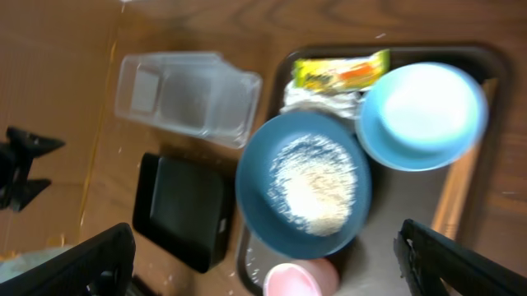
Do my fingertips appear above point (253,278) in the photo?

Yes.

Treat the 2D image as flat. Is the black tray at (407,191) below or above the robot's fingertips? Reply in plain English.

The black tray at (407,191) appears above the robot's fingertips in the 2D image.

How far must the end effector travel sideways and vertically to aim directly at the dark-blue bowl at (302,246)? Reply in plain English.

Adjust 5.8 centimetres to the right and 21.6 centimetres down.

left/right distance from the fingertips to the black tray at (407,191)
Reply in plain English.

Probably 18.1 centimetres to the right.

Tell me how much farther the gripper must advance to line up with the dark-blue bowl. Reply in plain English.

About 21.5 centimetres along the axis.

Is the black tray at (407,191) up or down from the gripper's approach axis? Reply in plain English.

To aim directly at the black tray at (407,191), the end effector must shift, in its own frame, down.

